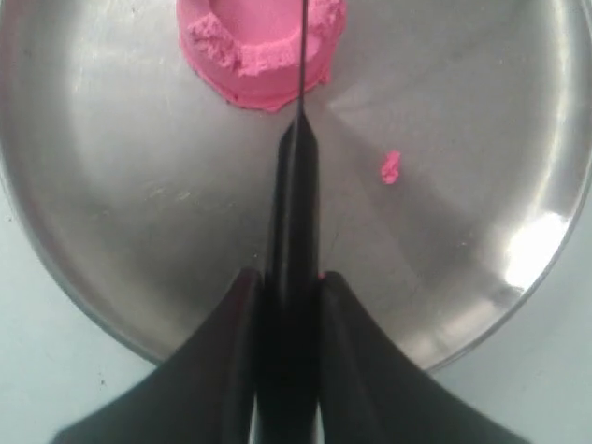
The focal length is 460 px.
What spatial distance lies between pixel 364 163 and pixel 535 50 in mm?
97

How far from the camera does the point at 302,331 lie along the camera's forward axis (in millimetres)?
112

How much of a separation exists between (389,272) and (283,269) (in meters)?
0.102

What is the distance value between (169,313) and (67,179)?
0.071 m

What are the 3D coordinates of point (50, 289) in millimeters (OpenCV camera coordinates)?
(-106, 29, 202)

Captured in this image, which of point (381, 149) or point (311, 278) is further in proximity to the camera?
point (381, 149)

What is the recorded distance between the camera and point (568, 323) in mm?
220

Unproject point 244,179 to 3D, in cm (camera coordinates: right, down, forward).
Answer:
(-2.3, -1.9, 20.2)

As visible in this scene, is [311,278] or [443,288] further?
[443,288]

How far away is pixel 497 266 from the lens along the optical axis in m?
0.209

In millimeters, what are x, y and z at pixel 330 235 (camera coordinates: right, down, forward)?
(15, 6, 205)

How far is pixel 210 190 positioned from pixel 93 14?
9.2cm

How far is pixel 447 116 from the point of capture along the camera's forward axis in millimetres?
211

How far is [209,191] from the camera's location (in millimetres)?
201

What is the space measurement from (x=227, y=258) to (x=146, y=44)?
10.0cm

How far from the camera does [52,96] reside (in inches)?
7.72

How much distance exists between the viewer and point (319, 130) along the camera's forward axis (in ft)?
0.677

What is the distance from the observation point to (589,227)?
222mm

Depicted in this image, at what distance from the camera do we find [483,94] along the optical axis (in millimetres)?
212

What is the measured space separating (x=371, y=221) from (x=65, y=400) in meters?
0.153
